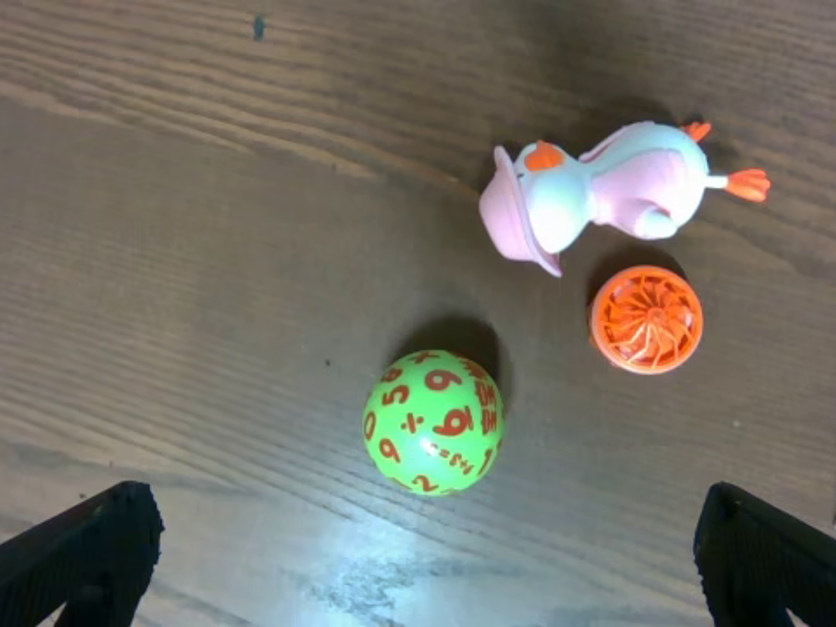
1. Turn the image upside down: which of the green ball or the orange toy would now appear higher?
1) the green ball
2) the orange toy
1
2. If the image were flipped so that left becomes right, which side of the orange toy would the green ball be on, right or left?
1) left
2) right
2
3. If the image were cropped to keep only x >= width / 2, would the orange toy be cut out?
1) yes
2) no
2
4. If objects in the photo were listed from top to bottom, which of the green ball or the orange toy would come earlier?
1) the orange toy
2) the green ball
1
